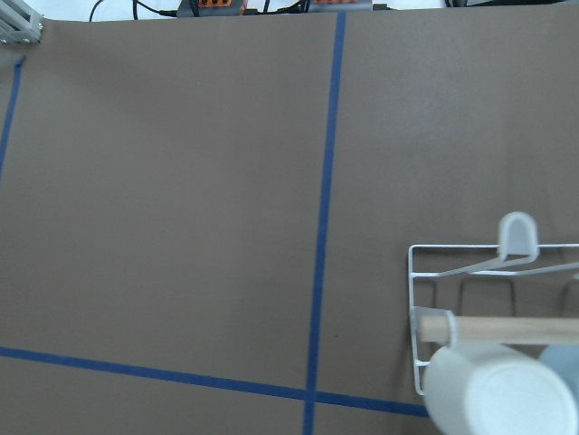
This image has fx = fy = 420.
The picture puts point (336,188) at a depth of 0.422 m.
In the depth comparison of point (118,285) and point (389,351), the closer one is point (389,351).
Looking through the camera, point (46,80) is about 0.514 m away.
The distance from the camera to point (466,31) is 0.426 m.
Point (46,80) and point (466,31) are 0.488 m apart.
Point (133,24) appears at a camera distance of 0.504 m.
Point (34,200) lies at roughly 0.486 m from the camera.
